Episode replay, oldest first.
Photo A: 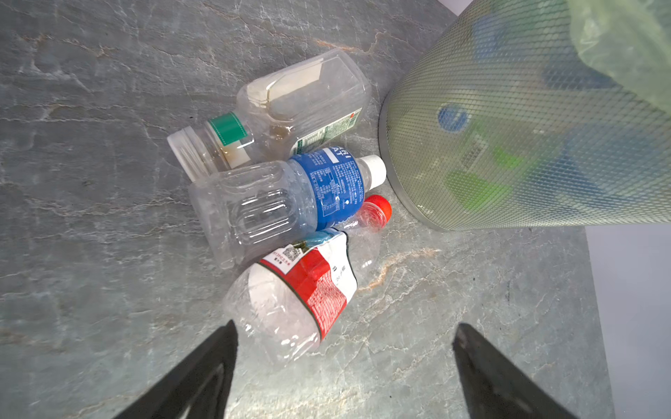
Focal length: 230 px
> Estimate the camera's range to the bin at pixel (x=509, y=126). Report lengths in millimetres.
171 mm from the camera.
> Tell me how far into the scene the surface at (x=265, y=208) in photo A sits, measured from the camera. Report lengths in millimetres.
Estimated at 157 mm.
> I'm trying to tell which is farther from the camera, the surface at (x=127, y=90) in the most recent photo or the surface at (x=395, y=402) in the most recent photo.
The surface at (x=395, y=402) in the most recent photo is more distant.
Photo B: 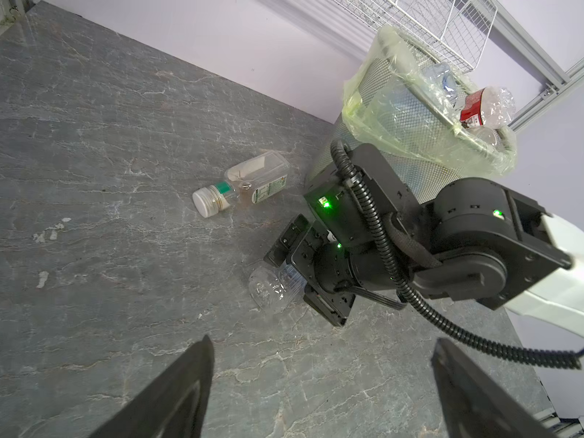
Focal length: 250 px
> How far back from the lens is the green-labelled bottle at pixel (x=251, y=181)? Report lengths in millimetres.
The green-labelled bottle at pixel (x=251, y=181) sits about 406 mm away.
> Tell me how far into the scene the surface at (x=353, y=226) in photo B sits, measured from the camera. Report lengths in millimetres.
196 mm or so.
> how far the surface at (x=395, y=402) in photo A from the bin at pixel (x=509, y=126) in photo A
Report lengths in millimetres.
About 265 mm apart.
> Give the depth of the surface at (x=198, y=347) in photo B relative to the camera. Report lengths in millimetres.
Maybe 91 mm.
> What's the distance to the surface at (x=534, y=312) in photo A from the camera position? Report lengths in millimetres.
About 398 mm from the camera.
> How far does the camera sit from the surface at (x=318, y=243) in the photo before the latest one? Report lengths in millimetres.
Its depth is about 170 mm.
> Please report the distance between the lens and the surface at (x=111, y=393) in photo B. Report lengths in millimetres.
It's roughly 267 mm from the lens.
